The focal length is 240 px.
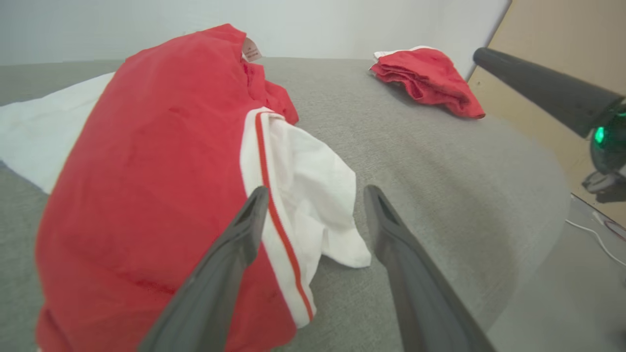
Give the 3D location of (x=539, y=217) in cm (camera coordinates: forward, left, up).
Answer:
(24.5, -23.9, -3.2)

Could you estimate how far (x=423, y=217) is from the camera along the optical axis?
206 mm

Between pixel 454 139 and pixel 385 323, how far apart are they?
271mm

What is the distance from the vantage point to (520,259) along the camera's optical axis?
197mm

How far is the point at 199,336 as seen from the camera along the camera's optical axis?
0.056 meters

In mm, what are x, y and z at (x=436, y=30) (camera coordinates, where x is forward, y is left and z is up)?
(873, -460, 591)

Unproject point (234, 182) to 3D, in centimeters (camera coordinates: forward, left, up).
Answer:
(11.9, 4.0, 0.3)

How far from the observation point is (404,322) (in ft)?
0.218

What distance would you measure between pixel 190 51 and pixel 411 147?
0.233m

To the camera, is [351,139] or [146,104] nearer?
[146,104]

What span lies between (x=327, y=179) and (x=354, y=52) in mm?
721

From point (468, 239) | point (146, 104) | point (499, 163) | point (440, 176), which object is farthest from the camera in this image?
point (499, 163)

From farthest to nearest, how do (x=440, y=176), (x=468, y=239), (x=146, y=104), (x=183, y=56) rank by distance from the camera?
(x=440, y=176)
(x=468, y=239)
(x=183, y=56)
(x=146, y=104)

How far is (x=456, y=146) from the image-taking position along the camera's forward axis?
304 millimetres

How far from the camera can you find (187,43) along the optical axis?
0.569 feet

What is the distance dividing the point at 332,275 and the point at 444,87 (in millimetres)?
328

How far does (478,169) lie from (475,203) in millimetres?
70

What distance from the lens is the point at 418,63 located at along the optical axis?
39.0cm

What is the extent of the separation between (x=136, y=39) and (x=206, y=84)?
443 millimetres

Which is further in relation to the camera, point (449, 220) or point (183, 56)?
point (449, 220)

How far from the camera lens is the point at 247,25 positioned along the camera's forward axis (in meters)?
0.526

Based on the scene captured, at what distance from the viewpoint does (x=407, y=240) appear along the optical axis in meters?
0.076

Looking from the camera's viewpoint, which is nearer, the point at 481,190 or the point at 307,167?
the point at 307,167
